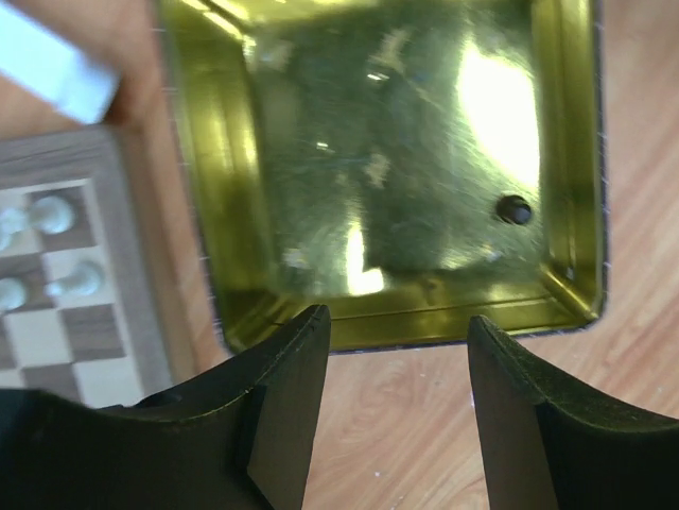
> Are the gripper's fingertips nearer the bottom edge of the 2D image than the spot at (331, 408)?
no
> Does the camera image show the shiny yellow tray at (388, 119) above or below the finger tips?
above
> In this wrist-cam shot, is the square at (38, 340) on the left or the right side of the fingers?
left
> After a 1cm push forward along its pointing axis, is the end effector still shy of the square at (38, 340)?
yes
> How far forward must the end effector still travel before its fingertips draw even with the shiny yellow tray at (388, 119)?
12cm
